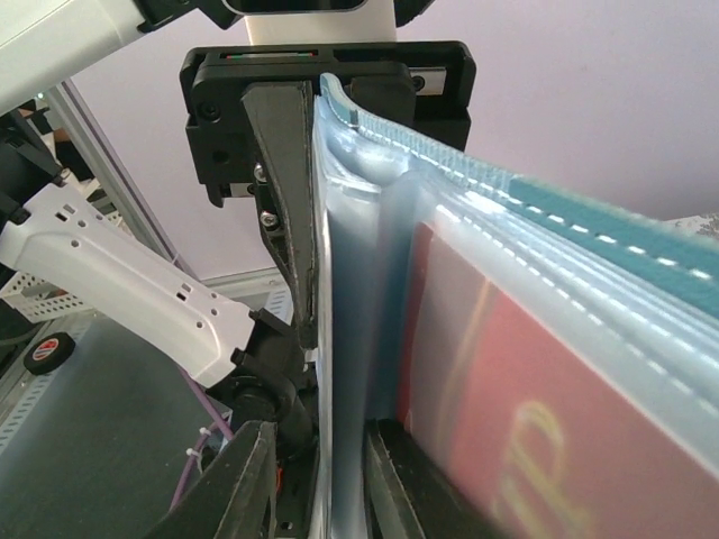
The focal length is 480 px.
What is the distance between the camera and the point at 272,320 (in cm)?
42.0

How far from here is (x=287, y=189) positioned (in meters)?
0.13

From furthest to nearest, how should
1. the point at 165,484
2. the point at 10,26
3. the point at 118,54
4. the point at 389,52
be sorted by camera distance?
the point at 118,54 > the point at 165,484 > the point at 10,26 > the point at 389,52

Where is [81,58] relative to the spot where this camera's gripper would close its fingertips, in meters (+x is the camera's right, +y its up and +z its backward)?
(-0.141, 0.147, -0.148)

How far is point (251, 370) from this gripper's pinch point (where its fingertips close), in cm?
29.6

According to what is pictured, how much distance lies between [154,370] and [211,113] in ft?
1.88

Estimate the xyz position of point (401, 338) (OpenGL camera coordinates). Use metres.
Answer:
(0.007, -0.013, -0.088)

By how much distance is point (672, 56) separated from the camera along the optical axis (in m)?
0.53

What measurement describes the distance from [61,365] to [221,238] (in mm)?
325

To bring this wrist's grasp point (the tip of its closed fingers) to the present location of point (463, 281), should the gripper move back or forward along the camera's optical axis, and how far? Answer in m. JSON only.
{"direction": "back", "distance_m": 0.021}

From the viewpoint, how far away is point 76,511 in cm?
49.3

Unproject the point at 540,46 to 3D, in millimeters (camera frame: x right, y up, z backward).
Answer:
(191, 236, -529)

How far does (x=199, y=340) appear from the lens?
0.37m

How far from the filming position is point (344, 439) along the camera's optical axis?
94mm

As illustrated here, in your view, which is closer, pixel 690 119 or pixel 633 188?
pixel 690 119

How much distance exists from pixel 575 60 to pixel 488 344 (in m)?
0.56

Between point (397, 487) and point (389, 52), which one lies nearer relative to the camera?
point (397, 487)

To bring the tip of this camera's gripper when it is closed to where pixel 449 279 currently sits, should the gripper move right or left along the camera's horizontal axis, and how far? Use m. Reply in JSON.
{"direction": "right", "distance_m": 0.020}

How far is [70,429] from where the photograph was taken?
59.5 centimetres

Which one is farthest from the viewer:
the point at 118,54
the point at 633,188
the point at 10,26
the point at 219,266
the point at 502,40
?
the point at 219,266

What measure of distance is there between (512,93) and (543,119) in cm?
4.9

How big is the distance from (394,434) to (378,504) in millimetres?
12

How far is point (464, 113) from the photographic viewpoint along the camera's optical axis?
0.581 feet

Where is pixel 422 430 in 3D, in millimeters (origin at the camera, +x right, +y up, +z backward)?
(11, -30, -89)

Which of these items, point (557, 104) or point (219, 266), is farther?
point (219, 266)

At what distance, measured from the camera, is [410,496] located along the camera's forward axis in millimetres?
63

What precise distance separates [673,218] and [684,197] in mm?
31
